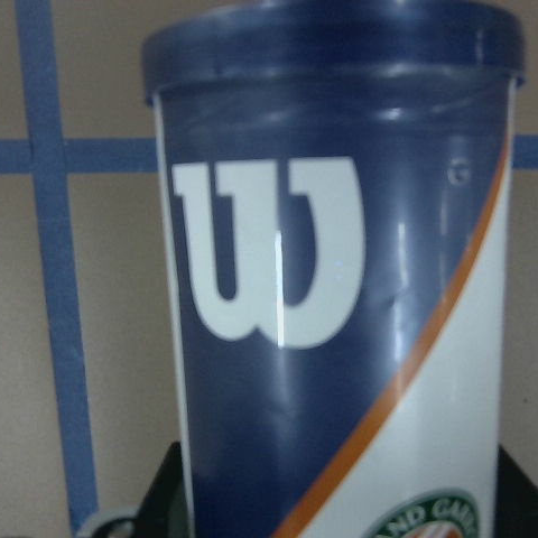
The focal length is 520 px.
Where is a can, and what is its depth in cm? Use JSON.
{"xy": [335, 133], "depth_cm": 7.9}
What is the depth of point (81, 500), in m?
0.17
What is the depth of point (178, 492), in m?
0.12
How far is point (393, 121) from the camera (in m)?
0.08
